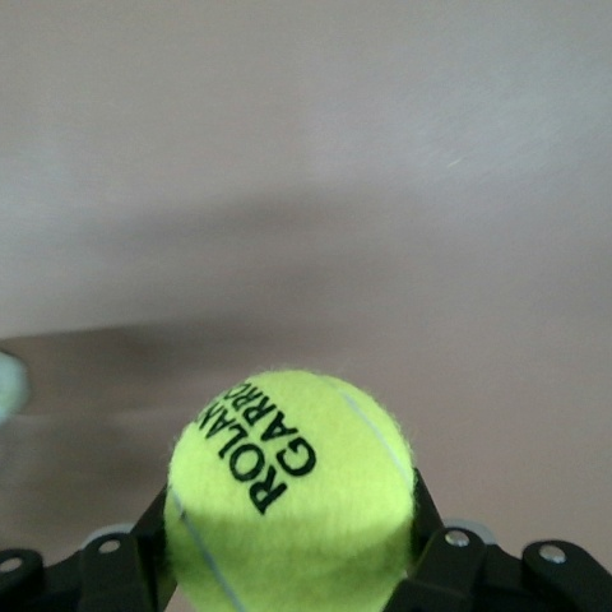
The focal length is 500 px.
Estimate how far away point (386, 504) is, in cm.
10.8
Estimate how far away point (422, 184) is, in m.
0.38
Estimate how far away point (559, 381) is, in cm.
41.4
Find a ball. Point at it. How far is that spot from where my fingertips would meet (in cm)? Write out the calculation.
Where the fingertips would meet: at (296, 487), depth ≈ 16.4 cm
Ball: at (291, 497), depth ≈ 10.1 cm
Forward = object depth - fingertip depth = 10.1 - 16.4 = -6.3 cm
Right of the fingertips ≈ 0.3 cm
Down from the fingertips ≈ -2.1 cm
Total distance = sqrt(forward^2 + right^2 + down^2) = sqrt((-6.3)^2 + 0.3^2 + (-2.1)^2) = 6.6 cm
